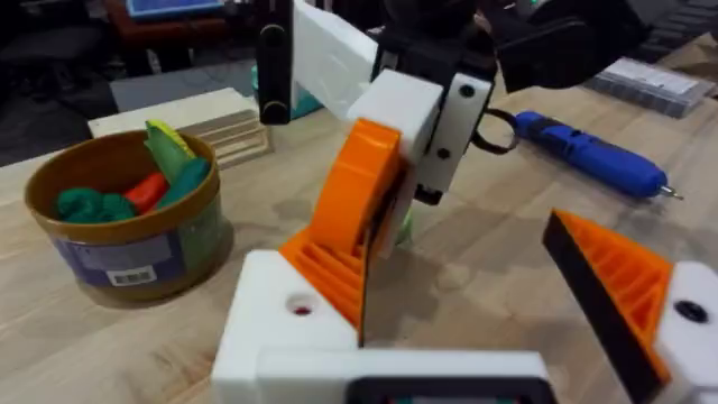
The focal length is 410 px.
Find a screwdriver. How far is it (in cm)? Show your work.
Pixel: (622, 168)
Endpoints: (590, 176), (606, 142)
Apparent span = sqrt((606 - 590)**2 + (176 - 142)**2) = 38 px
True span ~ 4.5 cm
Depth = focal length * true span / apparent span = 410 * 4.5 / 38 = 48.6 cm
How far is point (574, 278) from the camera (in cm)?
14.4
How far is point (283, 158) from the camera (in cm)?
53.2
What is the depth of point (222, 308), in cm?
34.5
